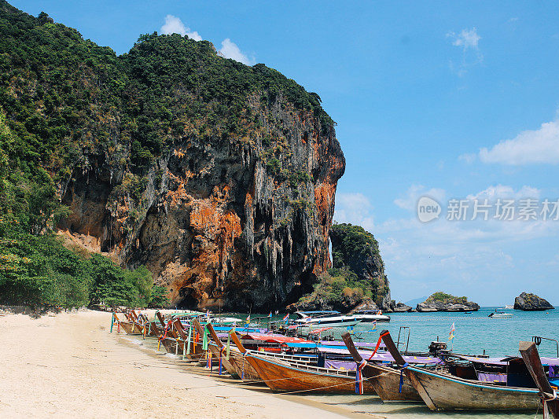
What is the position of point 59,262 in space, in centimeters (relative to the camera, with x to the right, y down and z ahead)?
(-2005, 486, 3593)

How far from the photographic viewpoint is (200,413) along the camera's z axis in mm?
8063

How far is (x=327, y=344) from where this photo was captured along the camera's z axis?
19.6 meters

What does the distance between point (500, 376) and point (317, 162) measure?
66263 mm

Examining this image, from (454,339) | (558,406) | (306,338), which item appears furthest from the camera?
(454,339)

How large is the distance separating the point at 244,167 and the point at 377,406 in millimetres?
50909

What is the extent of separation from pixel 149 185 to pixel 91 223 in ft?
28.6

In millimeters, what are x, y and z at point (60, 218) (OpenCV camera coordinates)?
(-24902, 1067, 44935)

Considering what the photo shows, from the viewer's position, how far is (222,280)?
5852 centimetres

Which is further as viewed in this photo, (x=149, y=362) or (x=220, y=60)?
(x=220, y=60)

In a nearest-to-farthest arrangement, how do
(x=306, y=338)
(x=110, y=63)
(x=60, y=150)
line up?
(x=306, y=338)
(x=60, y=150)
(x=110, y=63)

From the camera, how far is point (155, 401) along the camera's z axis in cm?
869

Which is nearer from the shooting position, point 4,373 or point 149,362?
point 4,373

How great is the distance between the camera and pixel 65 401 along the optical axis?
7920 mm

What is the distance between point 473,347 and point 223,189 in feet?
135

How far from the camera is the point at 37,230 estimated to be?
36510mm

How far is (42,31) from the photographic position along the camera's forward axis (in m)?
52.9

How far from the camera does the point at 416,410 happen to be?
1073cm

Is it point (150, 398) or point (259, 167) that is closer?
point (150, 398)

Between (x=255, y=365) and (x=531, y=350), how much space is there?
747 centimetres

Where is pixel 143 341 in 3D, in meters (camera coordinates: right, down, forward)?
(-8.31, 8.07, 24.13)

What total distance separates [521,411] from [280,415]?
676 cm

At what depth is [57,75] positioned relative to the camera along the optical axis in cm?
4671
